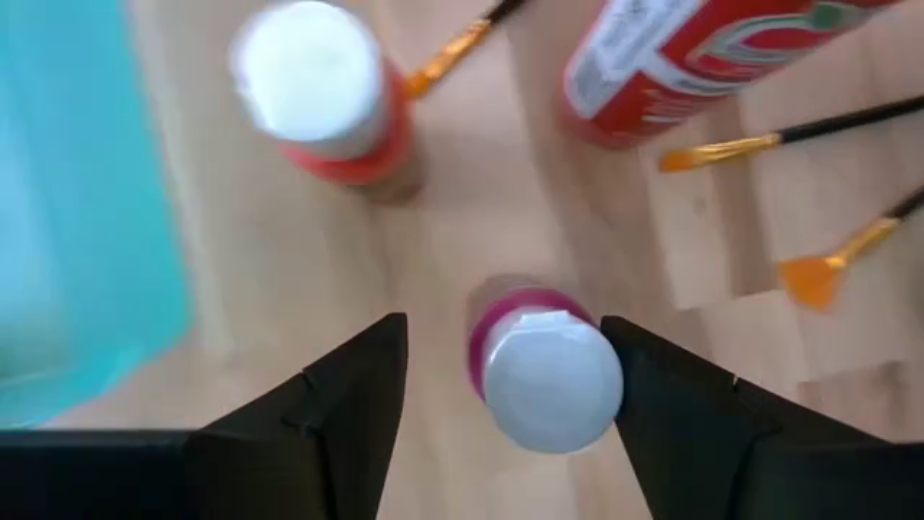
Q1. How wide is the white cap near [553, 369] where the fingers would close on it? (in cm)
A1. 2.7 centimetres

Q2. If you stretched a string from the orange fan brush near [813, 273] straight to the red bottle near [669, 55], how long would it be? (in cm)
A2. 13.6 centimetres

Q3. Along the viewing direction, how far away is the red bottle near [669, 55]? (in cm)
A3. 10.8 centimetres

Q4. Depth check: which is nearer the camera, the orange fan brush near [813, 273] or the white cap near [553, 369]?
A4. the white cap

